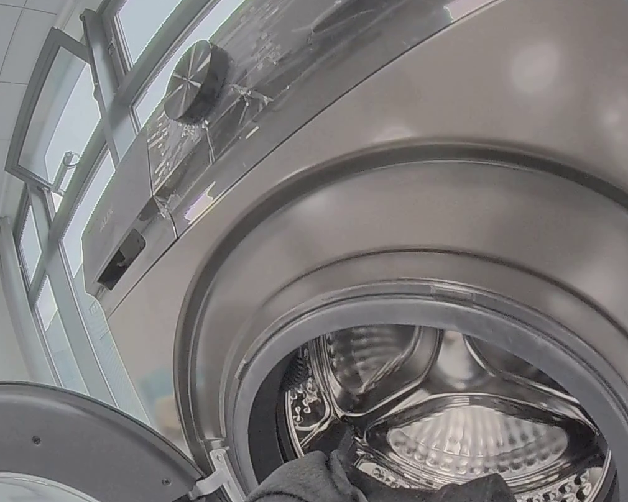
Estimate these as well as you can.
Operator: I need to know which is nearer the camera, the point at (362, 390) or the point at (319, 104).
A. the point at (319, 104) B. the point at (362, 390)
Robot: A. the point at (319, 104)
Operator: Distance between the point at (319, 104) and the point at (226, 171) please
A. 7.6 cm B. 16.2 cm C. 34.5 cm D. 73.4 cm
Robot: A. 7.6 cm
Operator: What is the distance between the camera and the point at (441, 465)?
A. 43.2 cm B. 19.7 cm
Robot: A. 43.2 cm
